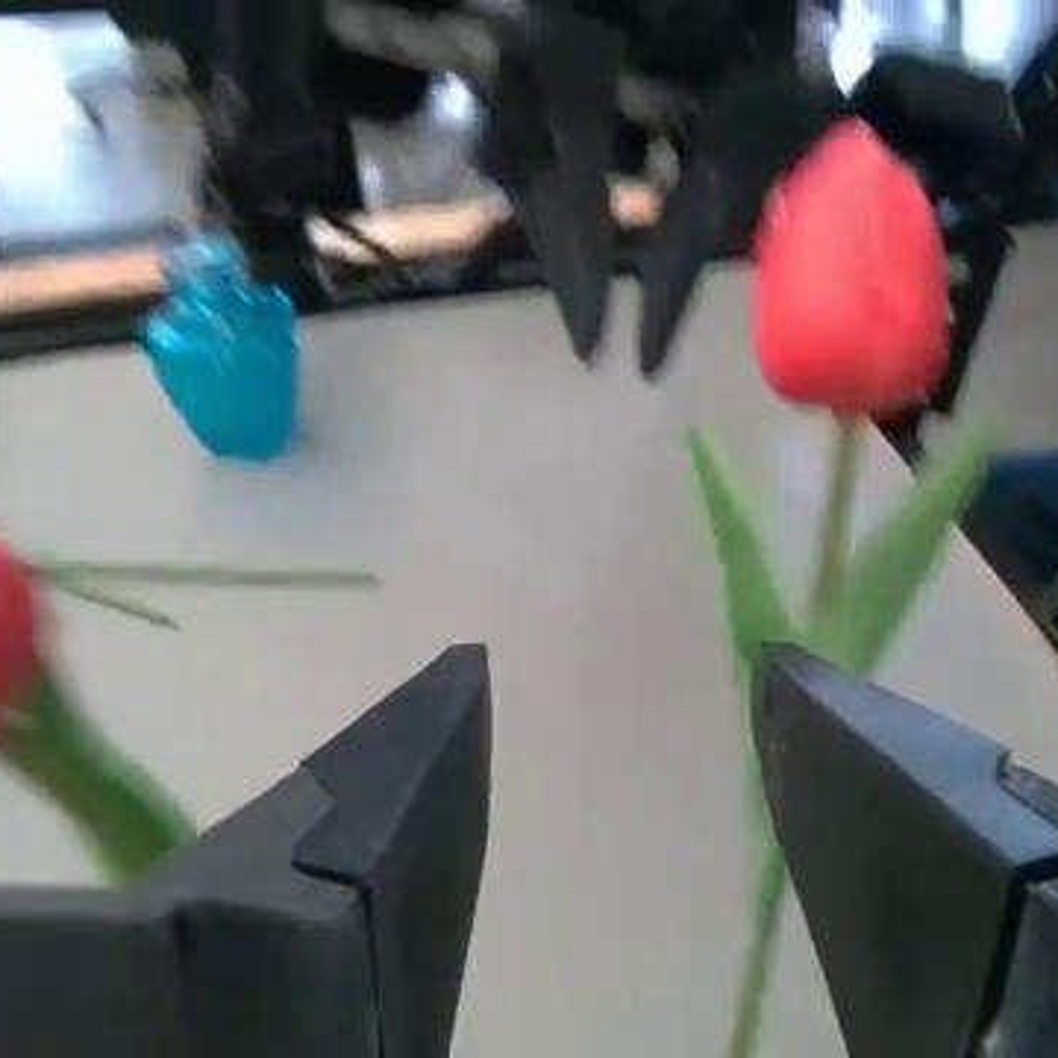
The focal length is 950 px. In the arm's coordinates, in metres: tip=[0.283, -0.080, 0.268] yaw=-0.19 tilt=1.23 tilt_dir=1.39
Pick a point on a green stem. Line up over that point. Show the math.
Green stem: at (130, 821)
Spot straight below the gripper: below the image
Gap right in the image: about -0.065 m
Gap up in the image: about 0.002 m
Image right, in the arm's axes = (cos(yaw), sin(yaw)) = (cos(-0.19), sin(-0.19)) = (0.982, -0.189)
Image up, in the arm's axes = (-sin(yaw), cos(yaw)) = (0.189, 0.982)
Move = gap right * image right + gap up * image up = -0.065 * (0.982, -0.189) + 0.002 * (0.189, 0.982) = (-0.063, 0.014) m
New position = tip + move = (0.283, -0.080) + (-0.063, 0.014) = (0.220, -0.066) m
Length of the move = sqrt((-0.063)^2 + 0.014^2) = 0.065 m
Lined up before the move (within 0.02 m)? 0.065 >= 0.02, so no
